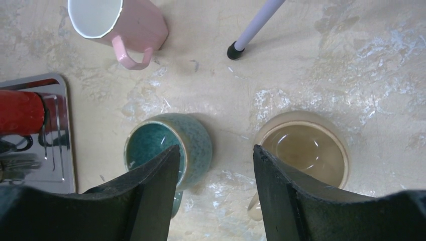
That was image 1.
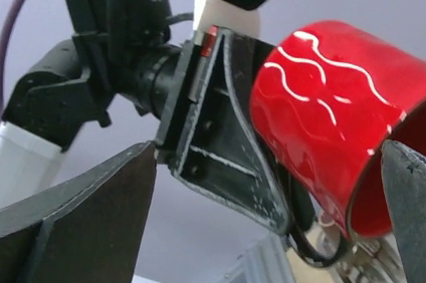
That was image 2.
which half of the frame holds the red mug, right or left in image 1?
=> left
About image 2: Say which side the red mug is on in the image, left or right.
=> right
